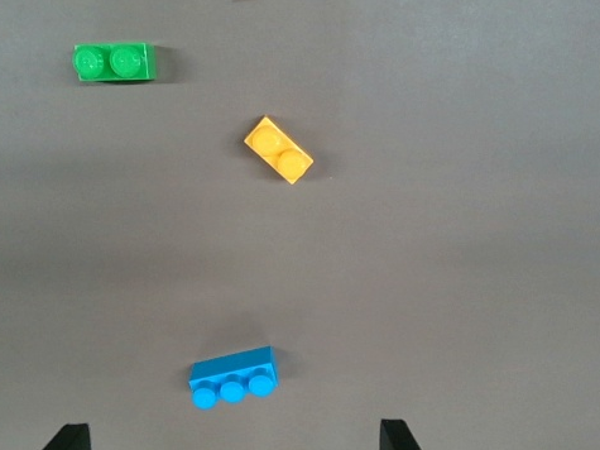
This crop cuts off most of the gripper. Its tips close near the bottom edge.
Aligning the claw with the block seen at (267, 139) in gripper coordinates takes 0.3 inches right and 5.3 inches up.
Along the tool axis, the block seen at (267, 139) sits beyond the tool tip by 12.0 inches.
